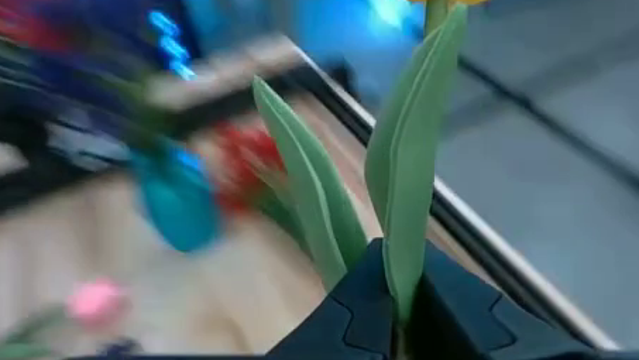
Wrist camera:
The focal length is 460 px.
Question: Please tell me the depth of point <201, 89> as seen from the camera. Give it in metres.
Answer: About 0.741 m.

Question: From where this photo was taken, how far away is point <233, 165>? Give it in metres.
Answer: About 0.575 m from the camera.

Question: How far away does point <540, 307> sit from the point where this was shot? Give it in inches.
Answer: The depth is 15.5 in.

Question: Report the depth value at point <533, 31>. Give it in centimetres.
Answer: 234.7 cm or so.

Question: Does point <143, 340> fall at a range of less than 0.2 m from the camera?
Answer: no

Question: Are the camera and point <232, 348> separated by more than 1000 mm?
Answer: no

